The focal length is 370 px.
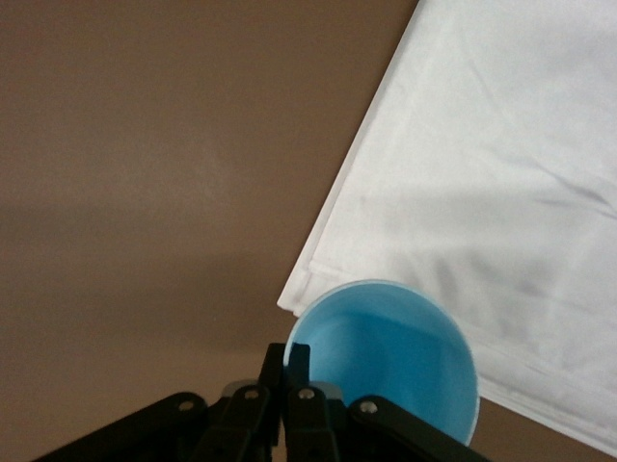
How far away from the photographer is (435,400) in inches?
7.04

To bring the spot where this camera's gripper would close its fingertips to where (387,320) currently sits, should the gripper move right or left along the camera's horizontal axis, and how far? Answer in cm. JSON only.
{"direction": "right", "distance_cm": 5.1}

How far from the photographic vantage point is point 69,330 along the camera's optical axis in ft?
1.05

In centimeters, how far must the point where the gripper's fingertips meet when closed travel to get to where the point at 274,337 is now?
15.7

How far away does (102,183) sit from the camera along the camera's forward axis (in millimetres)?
307

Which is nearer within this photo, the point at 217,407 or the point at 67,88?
the point at 217,407

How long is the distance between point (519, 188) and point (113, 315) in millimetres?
355

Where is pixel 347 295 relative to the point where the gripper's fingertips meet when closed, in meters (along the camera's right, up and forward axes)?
(0.028, 0.033, 0.017)

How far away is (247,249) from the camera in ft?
1.02

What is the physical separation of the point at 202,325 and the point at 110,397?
0.11 m

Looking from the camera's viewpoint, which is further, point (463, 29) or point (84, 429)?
point (84, 429)

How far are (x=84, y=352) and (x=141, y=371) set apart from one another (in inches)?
2.04

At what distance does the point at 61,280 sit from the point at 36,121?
0.435ft

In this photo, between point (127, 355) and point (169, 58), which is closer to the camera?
point (169, 58)

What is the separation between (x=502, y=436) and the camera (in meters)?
0.32

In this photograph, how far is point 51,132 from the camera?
30.3 cm

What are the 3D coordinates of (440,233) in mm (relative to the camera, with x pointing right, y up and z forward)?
(105, 1, 305)

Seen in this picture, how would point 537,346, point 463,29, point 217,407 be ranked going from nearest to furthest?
1. point 217,407
2. point 463,29
3. point 537,346

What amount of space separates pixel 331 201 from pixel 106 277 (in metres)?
0.20

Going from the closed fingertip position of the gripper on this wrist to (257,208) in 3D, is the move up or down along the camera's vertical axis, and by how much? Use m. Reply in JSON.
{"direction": "up", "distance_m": 0.084}

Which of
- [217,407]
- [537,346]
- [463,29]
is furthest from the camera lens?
[537,346]

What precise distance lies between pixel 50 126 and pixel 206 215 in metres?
0.15

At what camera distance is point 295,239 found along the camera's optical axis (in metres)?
0.31

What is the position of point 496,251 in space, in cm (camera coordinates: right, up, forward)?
(15.3, -1.4, 30.6)

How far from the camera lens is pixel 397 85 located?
0.29 meters

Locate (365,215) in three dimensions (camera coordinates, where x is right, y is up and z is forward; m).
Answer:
(0.044, 0.016, 0.304)

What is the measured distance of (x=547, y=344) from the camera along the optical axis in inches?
12.27
